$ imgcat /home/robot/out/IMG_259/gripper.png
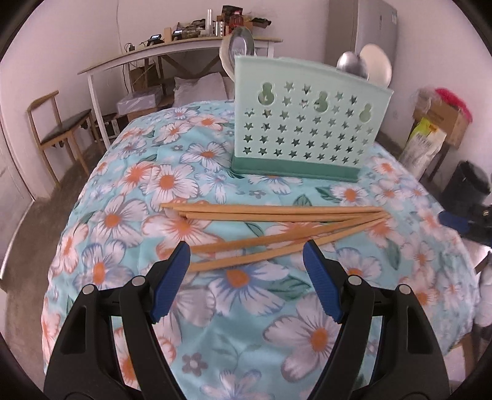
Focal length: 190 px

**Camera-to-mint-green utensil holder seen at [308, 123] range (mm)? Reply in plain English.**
Around 189 mm.

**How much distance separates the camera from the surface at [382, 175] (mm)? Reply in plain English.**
Maybe 246 mm.

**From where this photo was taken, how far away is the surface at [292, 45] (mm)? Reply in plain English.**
Maybe 1595 mm.

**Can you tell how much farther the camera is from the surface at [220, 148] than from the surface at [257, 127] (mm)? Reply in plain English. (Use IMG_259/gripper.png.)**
It's 59 mm deeper.

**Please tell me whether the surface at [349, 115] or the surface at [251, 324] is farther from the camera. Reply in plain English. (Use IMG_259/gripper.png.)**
The surface at [349, 115] is farther.

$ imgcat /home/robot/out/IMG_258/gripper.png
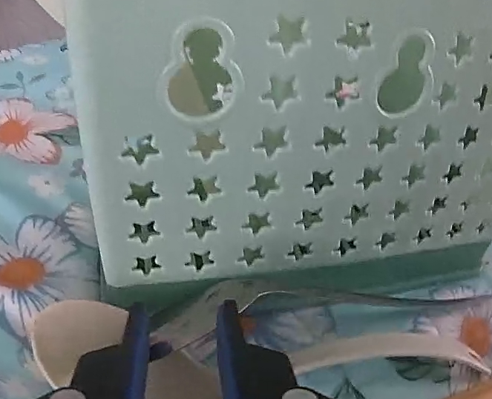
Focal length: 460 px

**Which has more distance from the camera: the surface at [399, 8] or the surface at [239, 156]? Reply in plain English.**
The surface at [239, 156] is the more distant one.

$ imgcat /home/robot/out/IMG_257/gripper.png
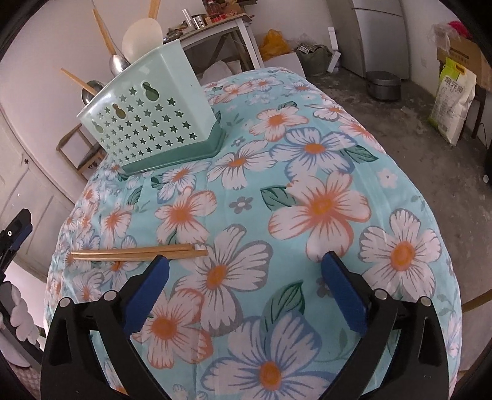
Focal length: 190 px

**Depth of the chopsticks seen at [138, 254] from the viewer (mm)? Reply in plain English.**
Looks like 150 mm.

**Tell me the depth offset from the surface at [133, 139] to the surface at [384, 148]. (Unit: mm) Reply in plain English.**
It's 524 mm farther away.

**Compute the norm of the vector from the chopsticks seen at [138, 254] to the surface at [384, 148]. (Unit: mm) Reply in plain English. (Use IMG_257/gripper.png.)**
Roughly 1047 mm in a straight line.

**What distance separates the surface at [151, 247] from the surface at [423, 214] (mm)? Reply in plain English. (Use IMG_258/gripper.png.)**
Roughly 103 mm.

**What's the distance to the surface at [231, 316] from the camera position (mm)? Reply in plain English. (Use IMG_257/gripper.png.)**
98 mm from the camera.

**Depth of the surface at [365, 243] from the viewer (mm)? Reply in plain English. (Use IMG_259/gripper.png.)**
Approximately 159 mm.

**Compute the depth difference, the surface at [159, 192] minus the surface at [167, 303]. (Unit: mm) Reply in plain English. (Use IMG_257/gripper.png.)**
It's 86 mm farther away.

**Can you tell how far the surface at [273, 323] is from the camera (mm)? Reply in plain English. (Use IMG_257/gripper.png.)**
Close to 87 mm.

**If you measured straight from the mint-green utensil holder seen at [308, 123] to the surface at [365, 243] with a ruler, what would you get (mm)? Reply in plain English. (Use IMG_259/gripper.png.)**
About 141 mm apart.

